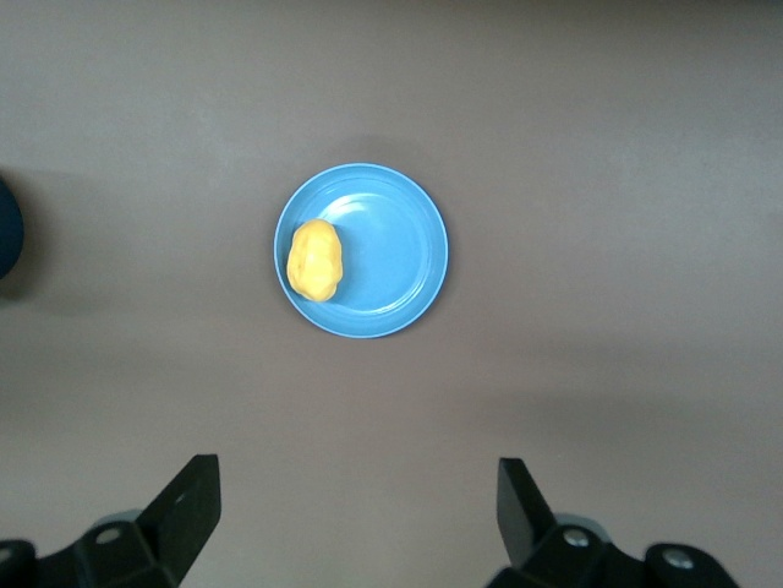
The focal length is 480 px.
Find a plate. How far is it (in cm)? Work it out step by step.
Pixel: (387, 221)
Edge pixels: (360, 163), (360, 337)
Size in pixels = 337 - 163 = 174 px
True size ≈ 19.8 cm
Depth = focal length * true size / size in pixels = 480 * 19.8 / 174 = 54.6 cm
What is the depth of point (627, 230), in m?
0.546
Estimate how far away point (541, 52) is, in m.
0.520
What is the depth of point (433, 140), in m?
0.538
